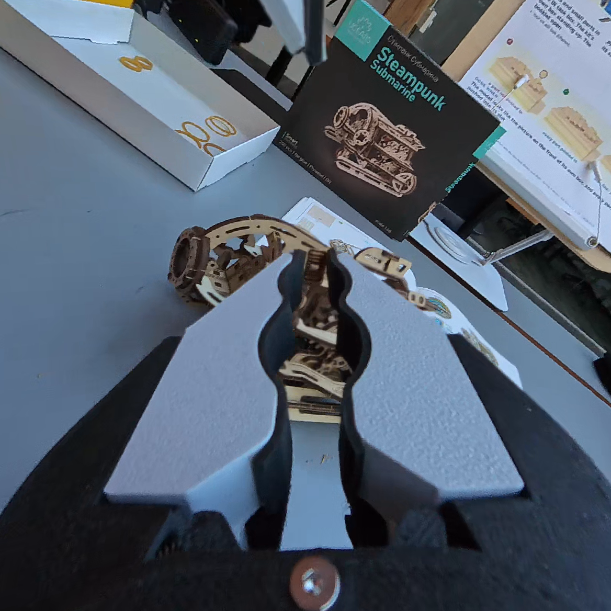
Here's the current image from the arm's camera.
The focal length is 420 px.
The black kit box located at <385, 136> vs the spot at <352, 280>, which is nearer the lens?
The spot at <352, 280>.
Can you see whether the spot at <488, 67> or the spot at <274, 254> is farther from the camera?
The spot at <488, 67>.
Estimate depth: the spot at <369, 539>. Report lengths in cm.
Approximately 20.8 cm.
Please compute the straight-line distance between the spot at <488, 67> and the spot at <535, 63>. Report lengths in cm.
Approximately 5.3 cm.
Is the spot at <170, 98> or the spot at <323, 46> the nearer one?
The spot at <323, 46>.
What's the distance between the black kit box located at <385, 136> and the spot at <352, 280>? Report lengths in cm.
Approximately 39.0 cm.
